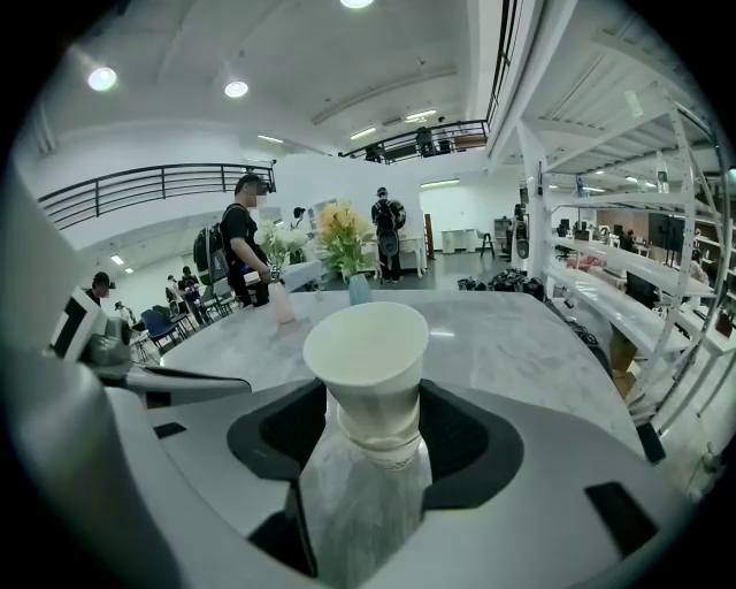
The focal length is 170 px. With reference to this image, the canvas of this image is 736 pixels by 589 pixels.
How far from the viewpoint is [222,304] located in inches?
100.66

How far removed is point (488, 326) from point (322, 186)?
4389mm

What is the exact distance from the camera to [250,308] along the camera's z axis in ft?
2.37

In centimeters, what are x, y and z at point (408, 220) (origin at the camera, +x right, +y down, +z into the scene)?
(72.9, -155.4, 327.3)

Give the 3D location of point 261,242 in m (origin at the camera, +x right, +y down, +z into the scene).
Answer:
(-0.309, -0.155, 0.425)

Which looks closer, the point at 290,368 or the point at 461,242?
the point at 290,368

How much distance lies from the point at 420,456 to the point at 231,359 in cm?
45.4

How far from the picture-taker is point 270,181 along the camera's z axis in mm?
4056

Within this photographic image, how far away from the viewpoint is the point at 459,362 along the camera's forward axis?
0.833ft

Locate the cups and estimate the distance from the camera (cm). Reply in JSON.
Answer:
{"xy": [368, 369], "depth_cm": 6.9}

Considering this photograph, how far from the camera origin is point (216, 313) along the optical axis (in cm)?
296.8

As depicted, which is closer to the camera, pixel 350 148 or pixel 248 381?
pixel 248 381

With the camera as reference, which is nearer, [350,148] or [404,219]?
[404,219]

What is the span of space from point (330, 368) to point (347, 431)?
0.212 ft

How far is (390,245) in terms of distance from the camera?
2953 mm

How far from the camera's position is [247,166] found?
11.245ft

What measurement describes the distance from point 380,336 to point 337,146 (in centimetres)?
710.2

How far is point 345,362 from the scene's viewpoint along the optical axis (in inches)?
2.96
